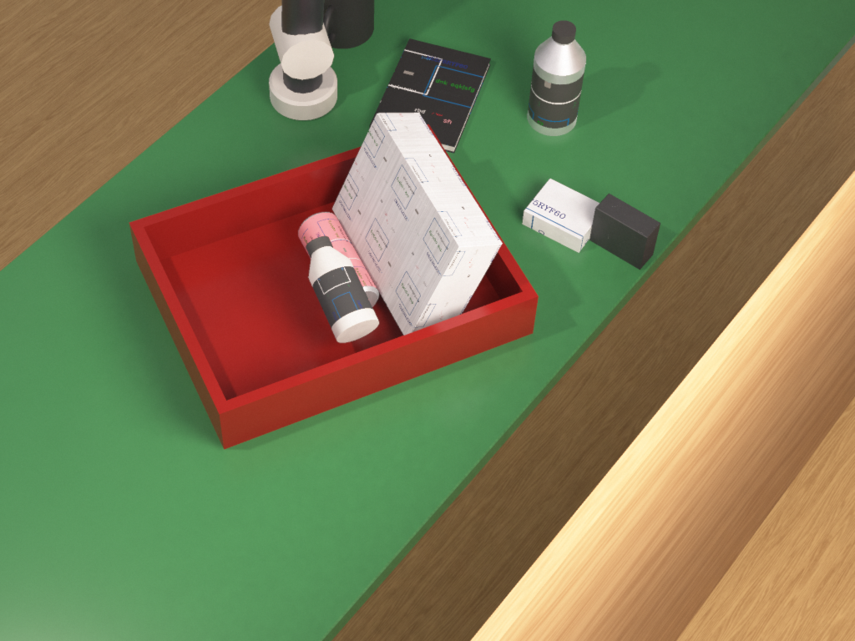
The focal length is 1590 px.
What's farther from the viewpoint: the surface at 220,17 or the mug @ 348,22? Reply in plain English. The surface at 220,17 is more distant.
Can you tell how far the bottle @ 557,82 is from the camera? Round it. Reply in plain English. The camera is 204 cm from the bottle @ 557,82.
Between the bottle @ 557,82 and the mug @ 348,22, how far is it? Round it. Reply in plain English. Close to 32 cm.
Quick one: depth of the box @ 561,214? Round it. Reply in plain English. Roughly 200 cm.
